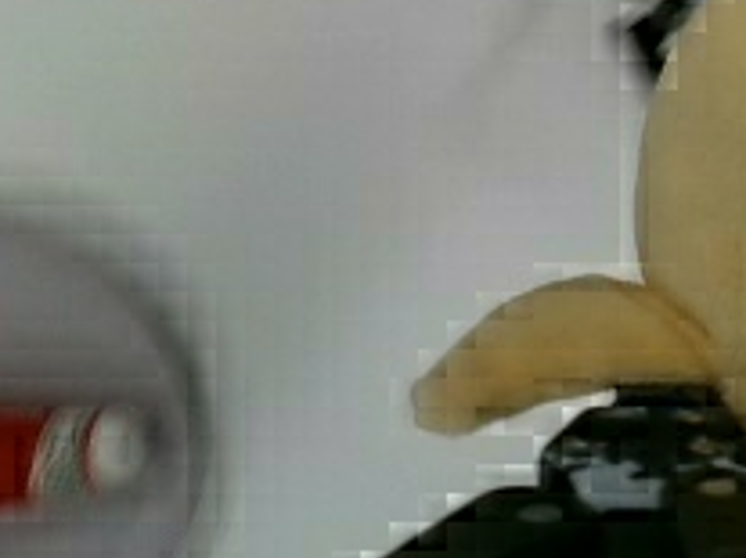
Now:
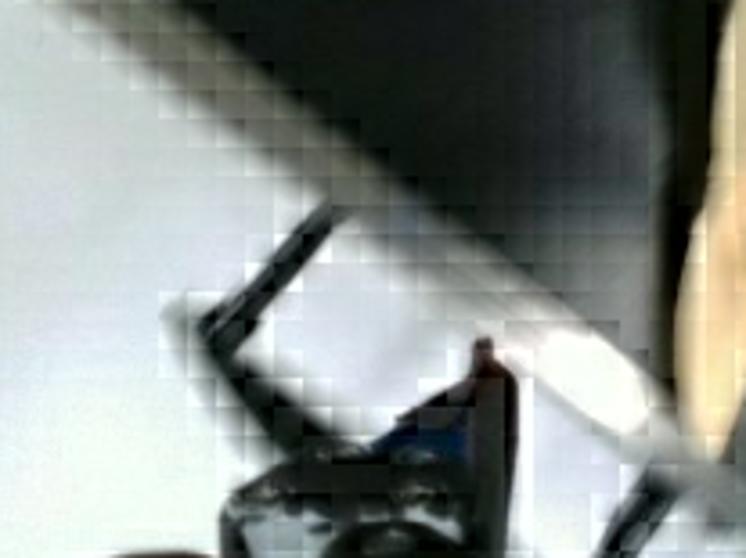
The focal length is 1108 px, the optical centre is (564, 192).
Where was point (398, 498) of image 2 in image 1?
on the gripper
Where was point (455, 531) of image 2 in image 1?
on the gripper
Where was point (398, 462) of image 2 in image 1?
on the gripper
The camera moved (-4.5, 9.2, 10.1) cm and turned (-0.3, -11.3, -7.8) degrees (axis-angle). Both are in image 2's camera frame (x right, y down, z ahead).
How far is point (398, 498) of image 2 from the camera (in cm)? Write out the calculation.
Same point in image 1: it moves with the camera, so can't triangulate
Depth ≈ 11.2 cm
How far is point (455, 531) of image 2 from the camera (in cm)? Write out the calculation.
Same point in image 1: it moves with the camera, so can't triangulate
Depth ≈ 10.9 cm
